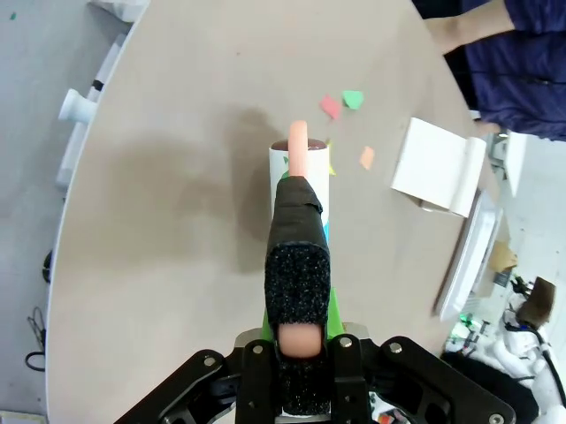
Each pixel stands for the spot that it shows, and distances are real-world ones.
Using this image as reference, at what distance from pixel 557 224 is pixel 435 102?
151.42 inches

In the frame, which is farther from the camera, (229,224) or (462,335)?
(462,335)

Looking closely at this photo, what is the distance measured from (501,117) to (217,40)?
707 millimetres

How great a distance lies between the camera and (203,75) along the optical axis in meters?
0.192

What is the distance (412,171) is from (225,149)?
0.903 ft

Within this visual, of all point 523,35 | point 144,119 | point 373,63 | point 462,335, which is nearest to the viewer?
point 144,119

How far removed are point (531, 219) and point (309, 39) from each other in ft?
13.460

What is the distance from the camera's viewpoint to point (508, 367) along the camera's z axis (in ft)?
5.028

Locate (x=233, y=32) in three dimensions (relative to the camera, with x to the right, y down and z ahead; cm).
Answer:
(-4.0, -13.8, 19.4)

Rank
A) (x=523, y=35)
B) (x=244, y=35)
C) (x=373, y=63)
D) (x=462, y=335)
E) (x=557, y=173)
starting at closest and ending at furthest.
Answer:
(x=244, y=35) < (x=373, y=63) < (x=523, y=35) < (x=462, y=335) < (x=557, y=173)

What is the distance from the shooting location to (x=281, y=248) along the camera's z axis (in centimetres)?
9.5

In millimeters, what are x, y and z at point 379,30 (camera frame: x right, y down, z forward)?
(100, -219, 296)

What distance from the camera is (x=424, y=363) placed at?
9.2cm

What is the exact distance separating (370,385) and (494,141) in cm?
160.1

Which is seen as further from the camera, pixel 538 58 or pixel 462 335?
pixel 462 335

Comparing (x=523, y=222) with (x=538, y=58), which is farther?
(x=523, y=222)

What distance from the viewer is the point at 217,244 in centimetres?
24.4

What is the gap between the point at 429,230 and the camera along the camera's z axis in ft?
1.806

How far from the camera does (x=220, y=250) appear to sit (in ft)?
0.814

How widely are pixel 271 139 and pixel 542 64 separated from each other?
1.973 ft

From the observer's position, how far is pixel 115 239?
186 millimetres

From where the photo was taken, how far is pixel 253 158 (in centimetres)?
24.2

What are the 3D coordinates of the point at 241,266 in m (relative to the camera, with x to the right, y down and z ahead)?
(-0.040, 0.032, 0.268)
